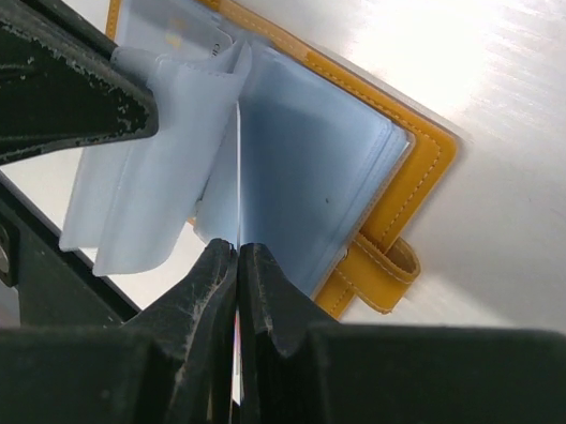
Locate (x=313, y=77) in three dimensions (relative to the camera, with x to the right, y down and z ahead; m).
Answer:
(0.010, -0.046, 0.157)

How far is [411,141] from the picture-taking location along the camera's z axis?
5.94 inches

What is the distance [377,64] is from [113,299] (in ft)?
0.791

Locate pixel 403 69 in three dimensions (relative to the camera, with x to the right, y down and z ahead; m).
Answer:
(0.038, -0.045, 0.147)

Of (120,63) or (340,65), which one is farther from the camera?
(340,65)

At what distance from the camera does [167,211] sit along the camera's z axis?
169 millimetres

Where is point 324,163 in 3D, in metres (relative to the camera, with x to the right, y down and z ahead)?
(0.014, -0.017, 0.164)

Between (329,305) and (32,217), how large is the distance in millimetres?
256

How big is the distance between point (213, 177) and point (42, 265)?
0.746 ft

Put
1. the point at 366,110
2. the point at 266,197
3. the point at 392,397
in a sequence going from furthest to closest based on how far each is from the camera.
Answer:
the point at 266,197
the point at 366,110
the point at 392,397

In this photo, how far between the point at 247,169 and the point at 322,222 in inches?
1.42

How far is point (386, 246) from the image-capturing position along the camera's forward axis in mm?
168

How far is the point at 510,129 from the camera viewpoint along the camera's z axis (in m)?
0.137

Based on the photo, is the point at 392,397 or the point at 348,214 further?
the point at 348,214

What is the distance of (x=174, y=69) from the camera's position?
0.133 meters

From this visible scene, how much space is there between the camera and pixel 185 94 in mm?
140

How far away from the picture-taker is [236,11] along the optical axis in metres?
0.170

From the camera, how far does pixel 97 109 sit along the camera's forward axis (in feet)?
0.408

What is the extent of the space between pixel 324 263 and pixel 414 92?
70 mm

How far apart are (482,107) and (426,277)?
6.3 centimetres

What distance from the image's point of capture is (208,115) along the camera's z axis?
0.153m

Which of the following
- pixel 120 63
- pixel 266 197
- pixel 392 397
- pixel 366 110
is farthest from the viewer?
pixel 266 197

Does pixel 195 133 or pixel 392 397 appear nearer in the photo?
pixel 392 397
